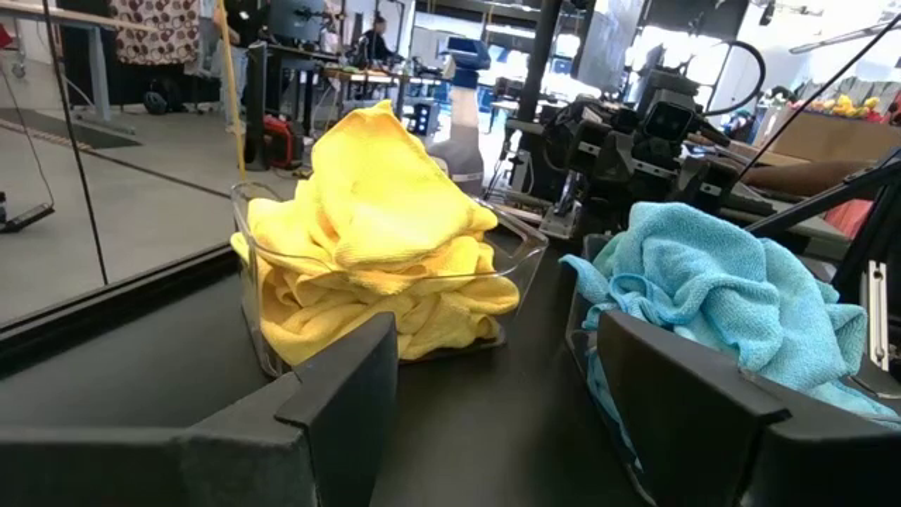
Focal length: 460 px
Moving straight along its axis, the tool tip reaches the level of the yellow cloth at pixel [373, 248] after 183 millimeters.
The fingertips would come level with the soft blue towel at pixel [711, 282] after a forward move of 165 millimeters.
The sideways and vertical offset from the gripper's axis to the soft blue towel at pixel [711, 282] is 150 millimeters to the right and 55 millimeters down.
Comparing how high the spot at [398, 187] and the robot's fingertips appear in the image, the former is higher.
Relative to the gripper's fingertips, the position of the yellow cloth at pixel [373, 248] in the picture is higher.
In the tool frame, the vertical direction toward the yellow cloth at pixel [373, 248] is down.
